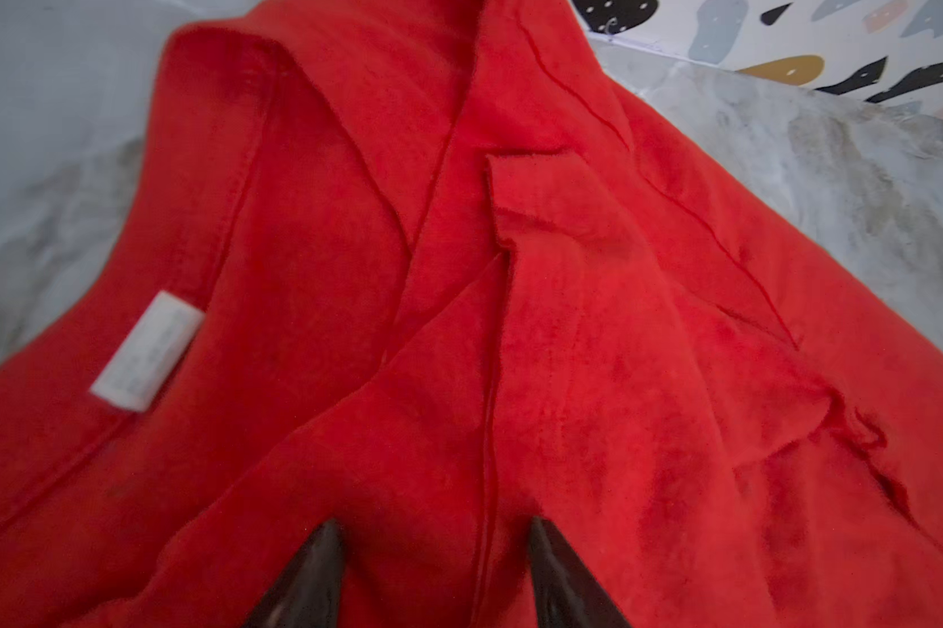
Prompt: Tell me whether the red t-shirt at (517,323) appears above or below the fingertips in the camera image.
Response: above

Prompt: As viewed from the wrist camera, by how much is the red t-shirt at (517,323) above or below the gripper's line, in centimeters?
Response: up by 3.9 cm

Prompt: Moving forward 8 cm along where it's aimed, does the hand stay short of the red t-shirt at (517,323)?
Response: nope

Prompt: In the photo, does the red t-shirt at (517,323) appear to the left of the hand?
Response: nope

